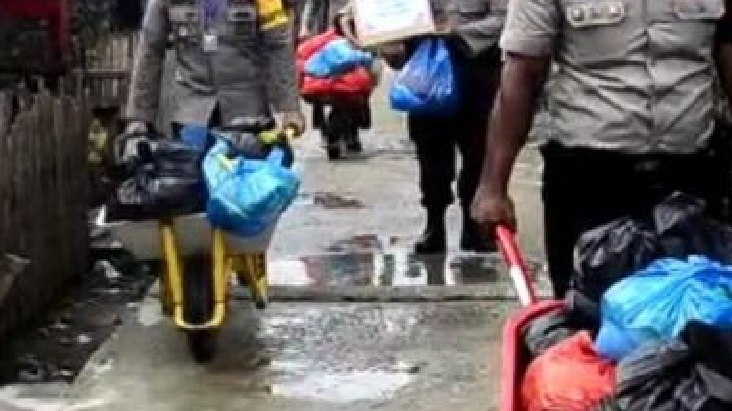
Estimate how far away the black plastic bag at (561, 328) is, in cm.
350.6
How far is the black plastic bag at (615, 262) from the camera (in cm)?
357.4
